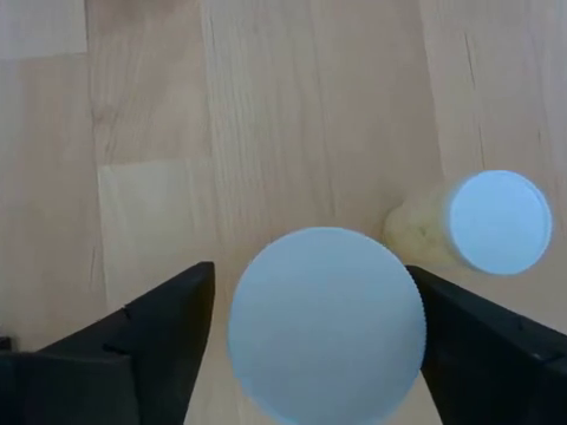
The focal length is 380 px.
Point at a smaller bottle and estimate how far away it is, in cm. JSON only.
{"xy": [474, 224], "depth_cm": 9.3}
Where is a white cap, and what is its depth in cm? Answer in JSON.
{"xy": [497, 206], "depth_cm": 9.3}
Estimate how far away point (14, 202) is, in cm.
15.1
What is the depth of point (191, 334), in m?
0.086
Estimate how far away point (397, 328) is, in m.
0.082
